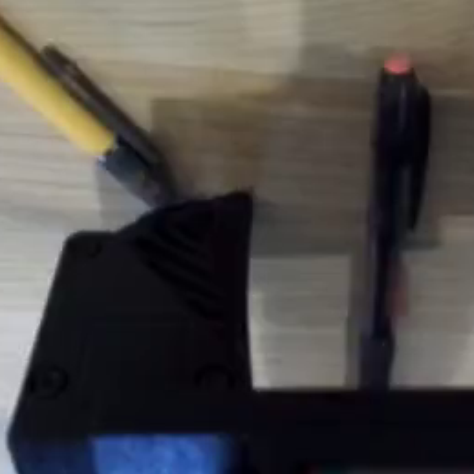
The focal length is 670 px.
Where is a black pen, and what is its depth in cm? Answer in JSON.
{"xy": [401, 138], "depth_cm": 18.6}
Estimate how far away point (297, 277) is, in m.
0.221
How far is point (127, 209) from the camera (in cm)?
20.6
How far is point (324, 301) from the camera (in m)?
0.227
